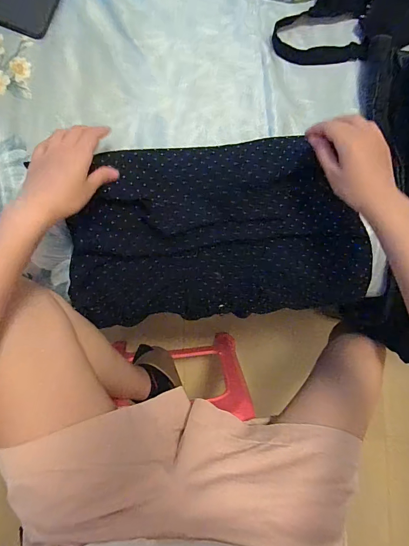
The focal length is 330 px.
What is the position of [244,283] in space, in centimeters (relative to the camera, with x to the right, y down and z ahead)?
(5.8, 1.4, 48.6)

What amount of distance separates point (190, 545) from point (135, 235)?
1.177ft

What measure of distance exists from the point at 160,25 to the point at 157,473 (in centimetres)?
60.6

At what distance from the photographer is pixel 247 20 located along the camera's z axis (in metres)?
0.488

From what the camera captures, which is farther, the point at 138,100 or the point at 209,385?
the point at 209,385

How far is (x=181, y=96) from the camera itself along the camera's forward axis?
47.8 cm

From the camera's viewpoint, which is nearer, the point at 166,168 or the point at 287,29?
the point at 166,168

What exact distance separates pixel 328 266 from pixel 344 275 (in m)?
0.029

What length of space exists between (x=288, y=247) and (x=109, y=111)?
0.314 m

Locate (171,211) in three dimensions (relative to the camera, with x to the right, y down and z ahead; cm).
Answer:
(-4.3, -8.0, 43.2)

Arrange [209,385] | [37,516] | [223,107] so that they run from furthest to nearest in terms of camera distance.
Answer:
[209,385] → [223,107] → [37,516]

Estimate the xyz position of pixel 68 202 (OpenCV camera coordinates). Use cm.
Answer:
(-14.5, -7.6, 35.6)

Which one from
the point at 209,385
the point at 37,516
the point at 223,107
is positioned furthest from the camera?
the point at 209,385

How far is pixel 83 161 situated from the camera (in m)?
0.364

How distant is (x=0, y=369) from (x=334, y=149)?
1.437ft

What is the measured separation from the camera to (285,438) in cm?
48.7

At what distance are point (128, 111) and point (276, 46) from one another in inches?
9.50

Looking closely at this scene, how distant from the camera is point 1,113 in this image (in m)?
0.446

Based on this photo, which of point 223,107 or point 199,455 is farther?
point 223,107

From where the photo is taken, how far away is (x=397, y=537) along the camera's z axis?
968mm

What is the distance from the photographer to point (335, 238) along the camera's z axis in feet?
1.532

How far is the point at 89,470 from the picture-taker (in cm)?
38.4

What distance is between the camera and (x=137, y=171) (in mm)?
438
